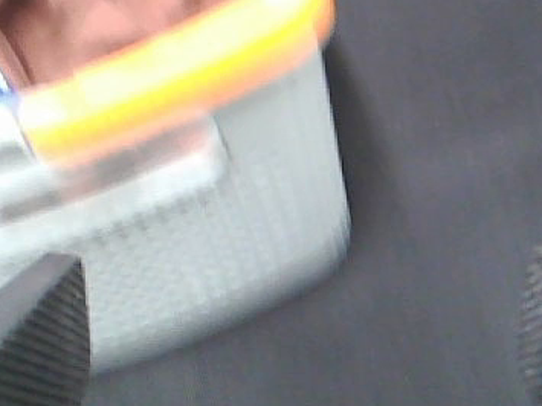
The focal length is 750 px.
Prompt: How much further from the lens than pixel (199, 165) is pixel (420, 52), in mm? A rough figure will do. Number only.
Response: 198

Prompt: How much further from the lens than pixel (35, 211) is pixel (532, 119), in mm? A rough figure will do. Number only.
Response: 138

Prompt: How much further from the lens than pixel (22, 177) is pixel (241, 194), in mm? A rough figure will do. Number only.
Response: 56

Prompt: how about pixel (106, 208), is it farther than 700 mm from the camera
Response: no

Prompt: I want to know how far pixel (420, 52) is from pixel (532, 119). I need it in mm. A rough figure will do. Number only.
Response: 103

